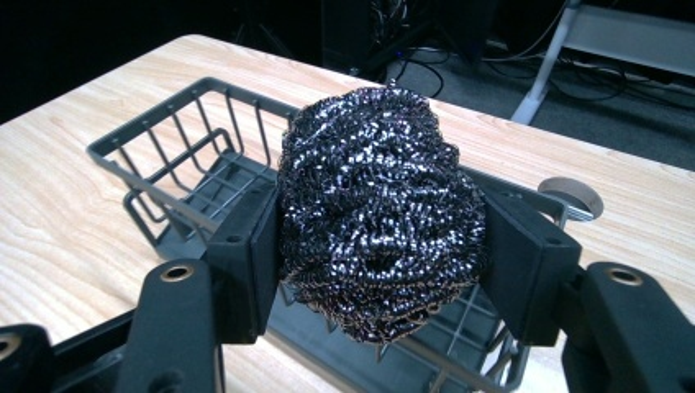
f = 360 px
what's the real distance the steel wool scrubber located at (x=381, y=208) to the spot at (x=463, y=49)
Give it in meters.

~1.606 m

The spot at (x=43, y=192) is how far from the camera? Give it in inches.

The camera is 12.4 in from the spot at (x=43, y=192).

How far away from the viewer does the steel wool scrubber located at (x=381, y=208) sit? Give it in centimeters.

It's about 7.8 cm away.

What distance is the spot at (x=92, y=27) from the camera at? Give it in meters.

The depth is 0.885 m.

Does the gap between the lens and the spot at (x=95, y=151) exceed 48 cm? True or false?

false

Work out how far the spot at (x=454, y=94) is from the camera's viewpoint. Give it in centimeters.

156.4 cm.

